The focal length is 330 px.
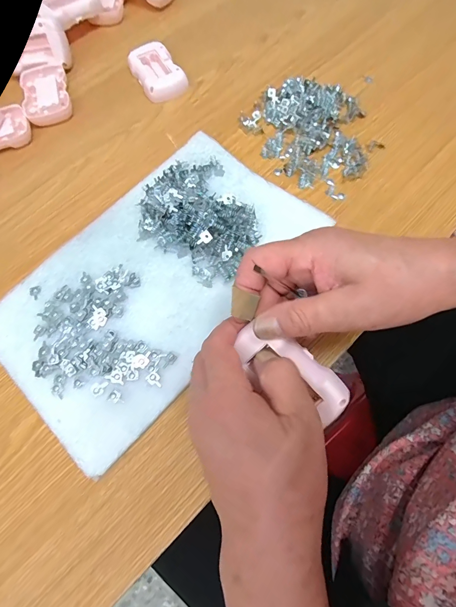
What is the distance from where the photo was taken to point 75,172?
376 mm

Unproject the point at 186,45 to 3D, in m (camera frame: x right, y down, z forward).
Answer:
(-0.056, -0.353, 0.449)

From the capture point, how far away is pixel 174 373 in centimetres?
27.8

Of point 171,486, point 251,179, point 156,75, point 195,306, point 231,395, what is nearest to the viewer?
point 231,395

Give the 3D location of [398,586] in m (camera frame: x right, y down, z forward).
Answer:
(0.116, 0.194, 0.225)

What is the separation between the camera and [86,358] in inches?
11.25

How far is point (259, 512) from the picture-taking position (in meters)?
0.173

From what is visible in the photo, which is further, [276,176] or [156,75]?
[156,75]

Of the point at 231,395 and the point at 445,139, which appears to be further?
the point at 445,139

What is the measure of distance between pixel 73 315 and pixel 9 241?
125 millimetres

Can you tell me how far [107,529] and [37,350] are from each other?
15.8cm

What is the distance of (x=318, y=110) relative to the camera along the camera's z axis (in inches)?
14.99

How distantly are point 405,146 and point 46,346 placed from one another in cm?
42.0

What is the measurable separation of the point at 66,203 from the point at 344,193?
303 mm

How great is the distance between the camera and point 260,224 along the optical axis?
1.076ft

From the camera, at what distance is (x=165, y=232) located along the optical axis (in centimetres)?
31.8

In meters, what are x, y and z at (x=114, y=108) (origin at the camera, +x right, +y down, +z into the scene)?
(-0.140, -0.242, 0.409)

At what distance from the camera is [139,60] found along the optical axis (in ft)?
1.378

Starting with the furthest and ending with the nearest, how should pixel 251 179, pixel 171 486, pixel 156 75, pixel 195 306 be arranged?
pixel 156 75
pixel 251 179
pixel 195 306
pixel 171 486

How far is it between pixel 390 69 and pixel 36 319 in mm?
499

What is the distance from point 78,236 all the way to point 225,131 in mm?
209

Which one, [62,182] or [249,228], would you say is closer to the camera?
[249,228]

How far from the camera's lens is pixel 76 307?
30.5 cm
